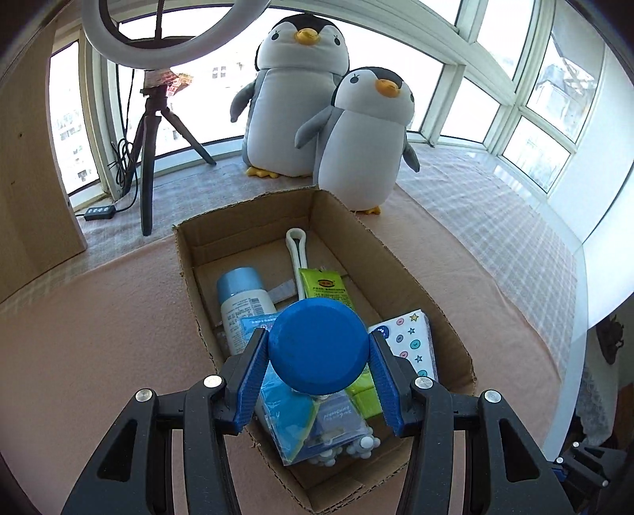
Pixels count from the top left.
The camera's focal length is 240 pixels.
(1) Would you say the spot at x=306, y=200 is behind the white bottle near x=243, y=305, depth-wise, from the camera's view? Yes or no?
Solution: yes
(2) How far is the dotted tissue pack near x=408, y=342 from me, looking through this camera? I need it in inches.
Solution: Depth: 6.8 inches.
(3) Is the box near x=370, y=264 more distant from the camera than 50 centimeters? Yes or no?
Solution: no
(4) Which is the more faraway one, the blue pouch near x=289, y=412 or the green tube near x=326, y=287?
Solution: The green tube is further away.
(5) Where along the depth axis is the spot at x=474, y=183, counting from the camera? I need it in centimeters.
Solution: Looks like 57.8 centimeters.
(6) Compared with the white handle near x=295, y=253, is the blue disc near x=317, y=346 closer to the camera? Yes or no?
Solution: yes
